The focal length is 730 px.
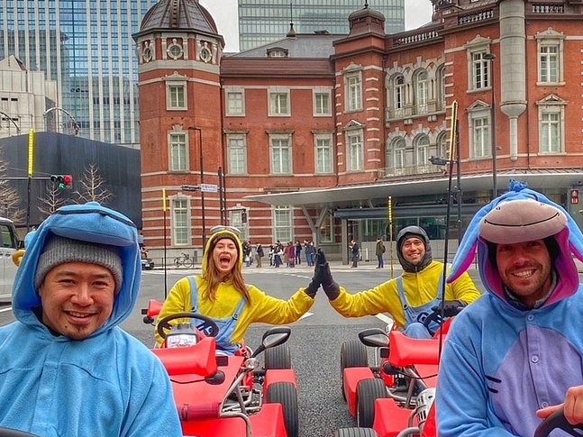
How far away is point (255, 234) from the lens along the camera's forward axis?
47775 mm

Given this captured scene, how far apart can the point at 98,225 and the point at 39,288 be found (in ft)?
0.95

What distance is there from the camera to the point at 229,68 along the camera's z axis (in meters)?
47.8

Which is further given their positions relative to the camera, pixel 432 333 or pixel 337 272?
pixel 337 272

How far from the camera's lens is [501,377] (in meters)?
2.45

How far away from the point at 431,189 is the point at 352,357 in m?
32.3

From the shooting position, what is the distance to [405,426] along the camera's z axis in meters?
4.13

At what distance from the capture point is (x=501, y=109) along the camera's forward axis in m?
37.6

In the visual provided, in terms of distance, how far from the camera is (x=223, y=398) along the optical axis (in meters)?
4.40

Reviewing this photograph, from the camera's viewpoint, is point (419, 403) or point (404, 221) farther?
point (404, 221)

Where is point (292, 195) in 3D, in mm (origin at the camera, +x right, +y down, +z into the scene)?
(108, -1273, 42715)

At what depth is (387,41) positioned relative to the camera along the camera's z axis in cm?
4548

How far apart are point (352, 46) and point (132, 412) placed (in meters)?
44.9

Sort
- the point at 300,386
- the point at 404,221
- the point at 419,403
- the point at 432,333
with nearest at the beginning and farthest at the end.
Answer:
1. the point at 419,403
2. the point at 432,333
3. the point at 300,386
4. the point at 404,221

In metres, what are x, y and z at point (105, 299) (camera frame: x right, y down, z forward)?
(-0.60, 0.27, 2.48)

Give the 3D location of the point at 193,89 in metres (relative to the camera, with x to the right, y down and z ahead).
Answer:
(-5.83, -7.75, 46.14)

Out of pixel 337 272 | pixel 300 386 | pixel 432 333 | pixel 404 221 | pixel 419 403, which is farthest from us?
pixel 404 221

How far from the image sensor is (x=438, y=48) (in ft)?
137

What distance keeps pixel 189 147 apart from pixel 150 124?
8.86ft

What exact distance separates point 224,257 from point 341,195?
121 feet

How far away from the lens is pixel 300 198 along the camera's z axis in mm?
43594

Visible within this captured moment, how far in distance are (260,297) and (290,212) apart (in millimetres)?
41207

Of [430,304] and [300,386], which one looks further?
[300,386]
